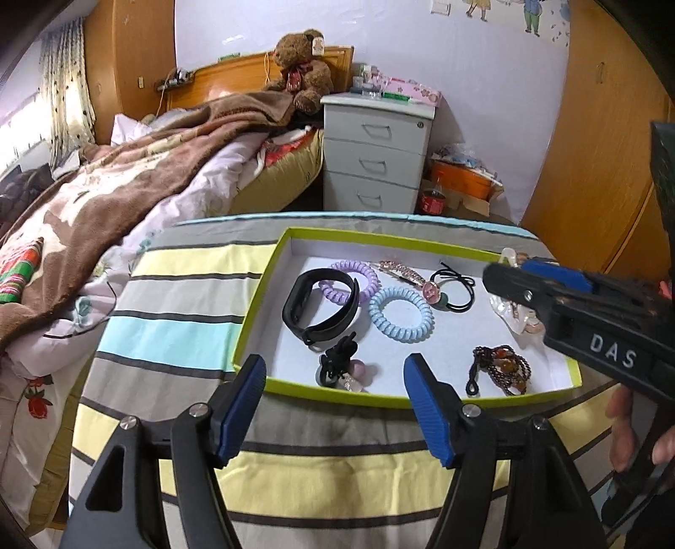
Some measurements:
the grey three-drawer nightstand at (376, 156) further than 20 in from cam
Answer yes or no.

Yes

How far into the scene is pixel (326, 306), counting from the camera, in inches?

8.6 in

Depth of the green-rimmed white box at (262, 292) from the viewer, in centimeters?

19.5 cm

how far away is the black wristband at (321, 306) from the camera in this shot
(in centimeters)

21.8 cm

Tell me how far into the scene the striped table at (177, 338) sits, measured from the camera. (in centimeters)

19.1 cm

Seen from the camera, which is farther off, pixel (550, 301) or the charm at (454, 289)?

The charm at (454, 289)

